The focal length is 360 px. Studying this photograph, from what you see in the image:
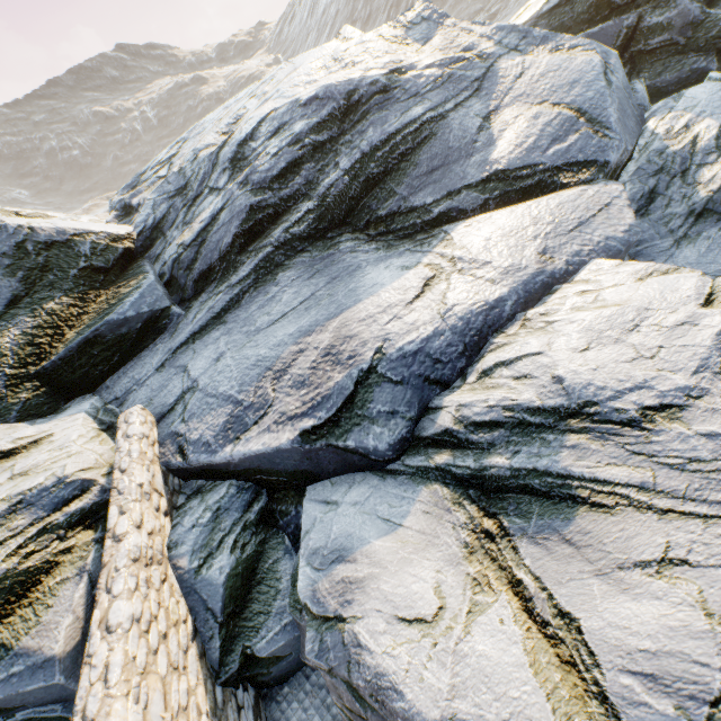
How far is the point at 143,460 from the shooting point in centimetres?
604

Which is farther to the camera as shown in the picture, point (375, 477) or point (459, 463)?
point (375, 477)

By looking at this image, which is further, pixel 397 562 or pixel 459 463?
pixel 459 463

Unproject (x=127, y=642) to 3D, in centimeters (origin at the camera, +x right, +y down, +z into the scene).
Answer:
(-244, 296, 379)

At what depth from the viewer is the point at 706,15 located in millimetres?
10359

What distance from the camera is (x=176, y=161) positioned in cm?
1307

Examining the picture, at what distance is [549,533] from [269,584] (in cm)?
420

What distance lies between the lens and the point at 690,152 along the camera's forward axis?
26.1 ft

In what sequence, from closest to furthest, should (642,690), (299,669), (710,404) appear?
(642,690) < (710,404) < (299,669)

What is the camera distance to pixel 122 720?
10.7 feet

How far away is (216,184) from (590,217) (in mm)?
9387

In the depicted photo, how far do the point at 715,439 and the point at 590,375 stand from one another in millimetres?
1142

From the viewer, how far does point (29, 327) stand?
27.5 ft

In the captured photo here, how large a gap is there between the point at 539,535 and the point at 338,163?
9.04 metres

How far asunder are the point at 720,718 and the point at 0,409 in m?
11.3

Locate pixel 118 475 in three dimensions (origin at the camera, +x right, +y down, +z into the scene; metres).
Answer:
(-3.80, 1.82, 5.67)

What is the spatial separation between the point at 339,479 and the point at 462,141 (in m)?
8.39

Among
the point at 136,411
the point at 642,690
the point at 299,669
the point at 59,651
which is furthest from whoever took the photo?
the point at 136,411

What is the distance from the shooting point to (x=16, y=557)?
473 centimetres

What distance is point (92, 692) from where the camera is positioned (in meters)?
3.42

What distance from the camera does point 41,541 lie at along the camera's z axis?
498cm

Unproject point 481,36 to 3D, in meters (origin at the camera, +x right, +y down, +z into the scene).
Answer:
(3.54, -9.46, 10.53)

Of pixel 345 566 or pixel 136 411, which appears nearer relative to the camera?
pixel 345 566
